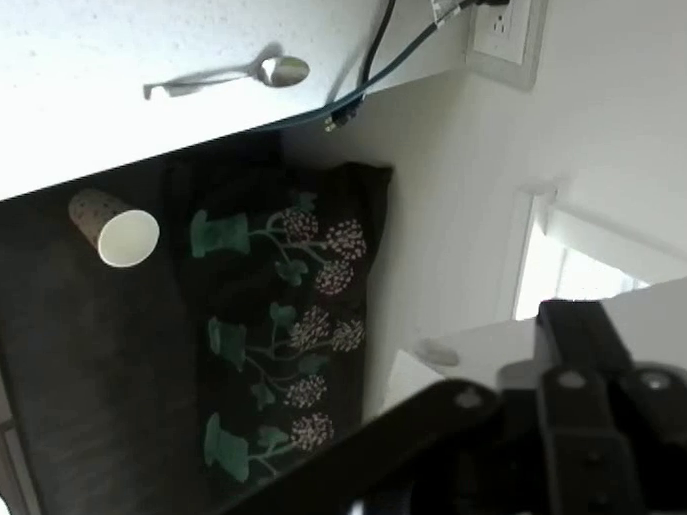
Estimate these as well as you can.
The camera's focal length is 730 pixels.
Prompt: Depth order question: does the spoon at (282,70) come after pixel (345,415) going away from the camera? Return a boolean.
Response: false

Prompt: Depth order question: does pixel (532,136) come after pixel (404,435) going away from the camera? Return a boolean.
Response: true

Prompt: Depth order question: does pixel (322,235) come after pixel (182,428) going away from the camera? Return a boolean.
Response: false

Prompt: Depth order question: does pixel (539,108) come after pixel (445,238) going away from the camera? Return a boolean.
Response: false

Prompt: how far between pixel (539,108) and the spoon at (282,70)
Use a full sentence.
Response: The spoon at (282,70) lies at a distance from pixel (539,108) of about 0.370 metres.

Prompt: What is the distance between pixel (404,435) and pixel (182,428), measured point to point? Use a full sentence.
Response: Going straight from pixel (404,435) to pixel (182,428) covers 1.381 metres.

